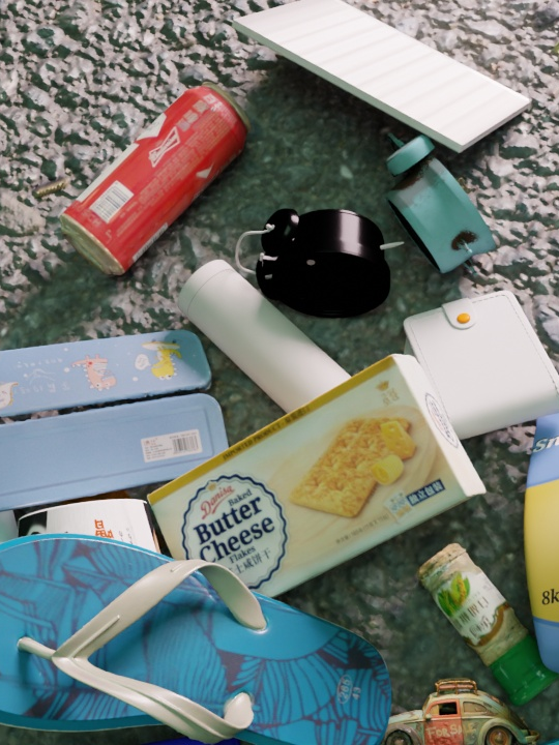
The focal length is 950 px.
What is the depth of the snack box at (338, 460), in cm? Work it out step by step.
Opposite edges: (172, 555), (446, 413)
Physical size ≈ 20.9 cm
Size in the image = sqrt((446 - 172)^2 + (555 - 413)^2) = 309 px
Depth = focal length * physical size / size in the image = 950 * 20.9 / 309 = 64.3 cm
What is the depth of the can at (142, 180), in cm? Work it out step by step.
Opposite edges: (80, 254), (234, 100)
Physical size ≈ 17.5 cm
Size in the image = sqrt((234 - 80)^2 + (254 - 100)^2) = 218 px
Depth = focal length * physical size / size in the image = 950 * 17.5 / 218 = 76.3 cm
